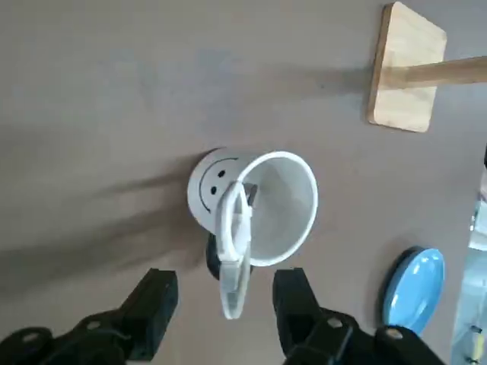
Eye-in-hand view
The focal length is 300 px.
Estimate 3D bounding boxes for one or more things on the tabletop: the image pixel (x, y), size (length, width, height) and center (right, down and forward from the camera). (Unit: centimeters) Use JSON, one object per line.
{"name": "white mug", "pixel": [259, 209], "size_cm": [12.6, 9.3, 13.8], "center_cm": [0.4, 2.2, 24.5]}

